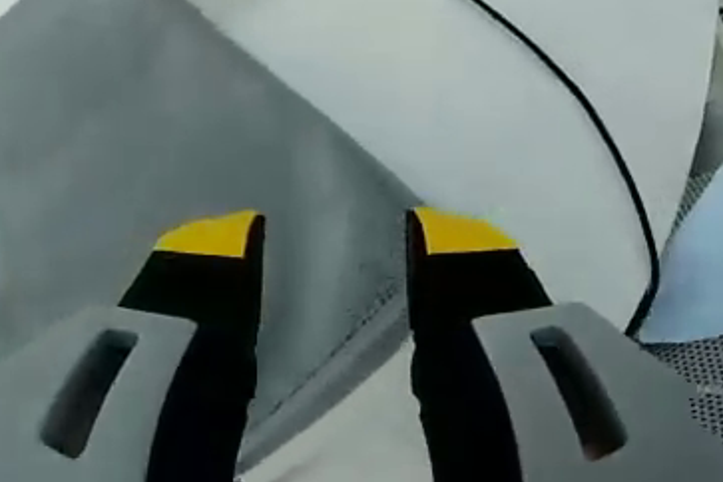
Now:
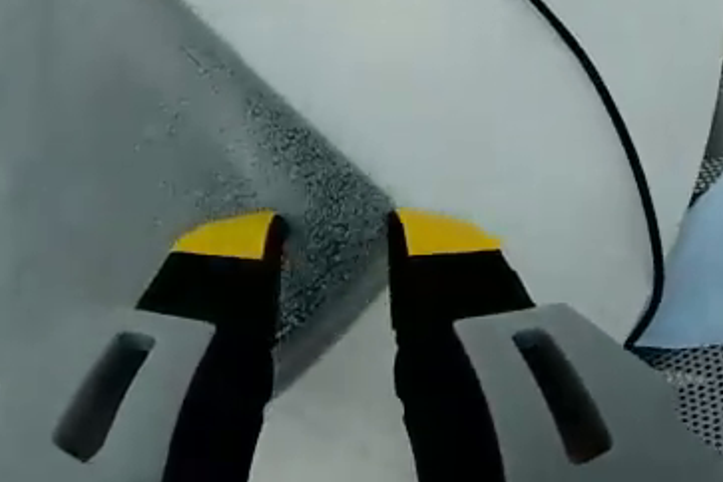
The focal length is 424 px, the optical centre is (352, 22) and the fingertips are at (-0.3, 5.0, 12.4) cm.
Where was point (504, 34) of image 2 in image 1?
[516, 79]
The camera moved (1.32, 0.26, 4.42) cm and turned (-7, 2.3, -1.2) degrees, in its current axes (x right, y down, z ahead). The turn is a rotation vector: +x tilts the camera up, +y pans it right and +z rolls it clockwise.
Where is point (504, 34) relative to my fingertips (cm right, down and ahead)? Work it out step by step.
Match in image 1: (516, 79)
Lens distortion: small
With the camera's turn undone = (516, 79) rotated by (7, -2.3, 1.2) degrees = (495, 30)
Shift in x = 495 - 504 = -9 px, too small to triangulate
Estimated depth ≈ 17.4 cm
Right of the camera ≈ 6.6 cm
Down from the camera ≈ 0.5 cm
From the fingertips = (right, down, depth) - fingertips = (6.6, 0.5, 17.4) - (-0.3, 5.0, 12.4) = (6.9, -4.5, 5.0) cm
Between the fingers? no
